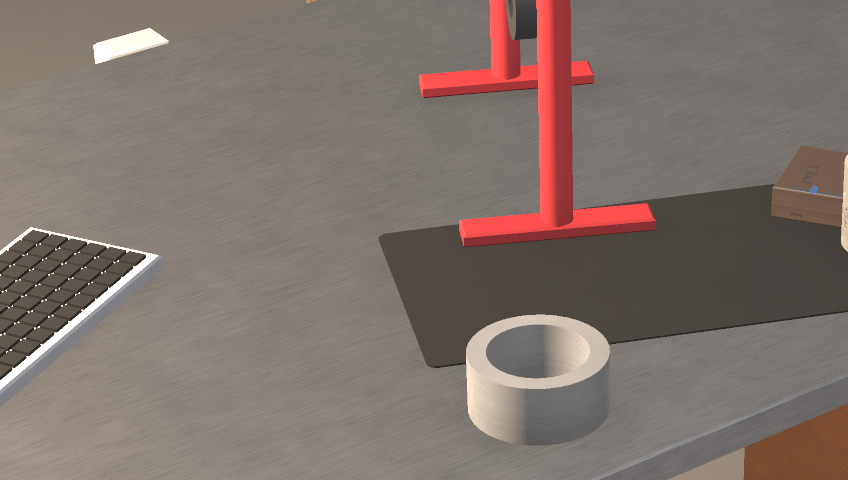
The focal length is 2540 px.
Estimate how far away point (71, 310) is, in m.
1.992
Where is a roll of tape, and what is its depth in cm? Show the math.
Position in the image: (538, 379)
Endpoints: (467, 380), (609, 380)
Span in the image = 609 - 467 = 142 px
Actual span ≈ 10.3 cm
Distance from the camera = focal length * actual span / span in the image = 2540 * 10.3 / 142 = 184.2 cm
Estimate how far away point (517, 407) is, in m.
1.816
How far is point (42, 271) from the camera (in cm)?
205.3
